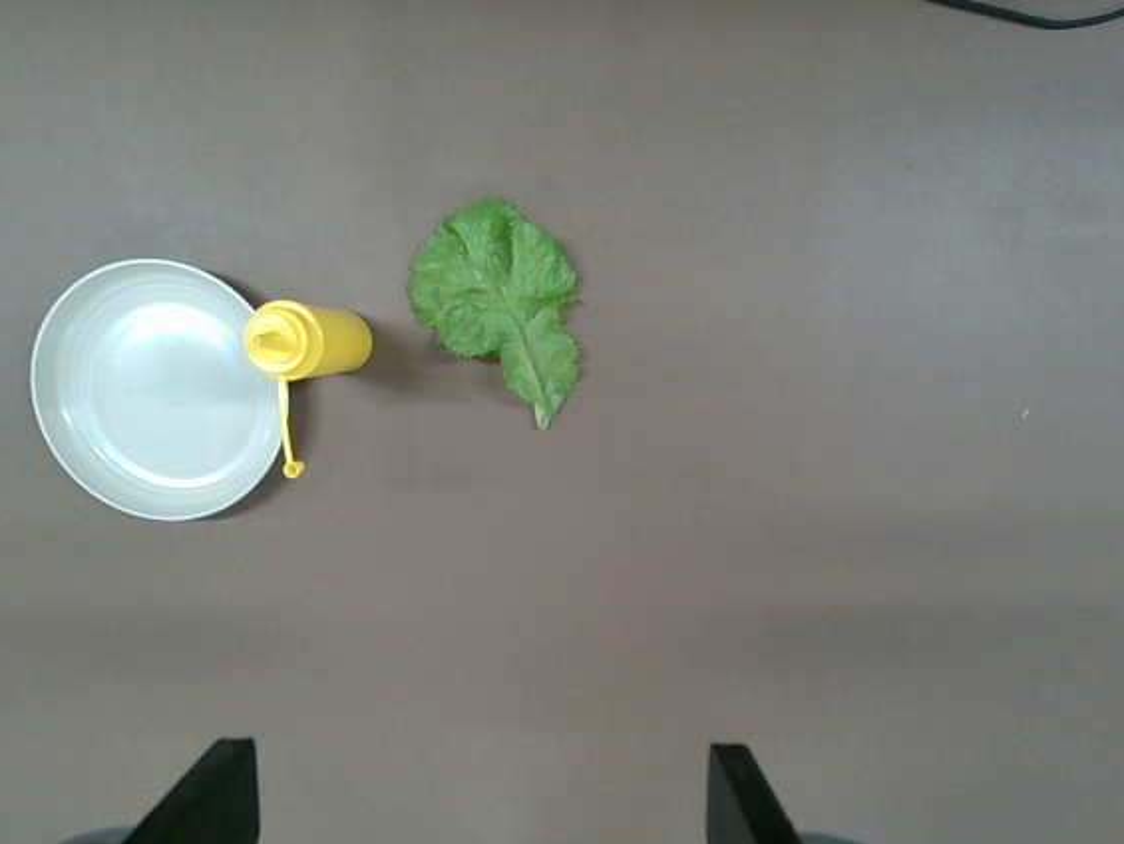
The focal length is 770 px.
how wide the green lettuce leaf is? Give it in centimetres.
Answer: About 14.1 centimeters
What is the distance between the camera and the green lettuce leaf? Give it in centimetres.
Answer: About 57.8 centimeters
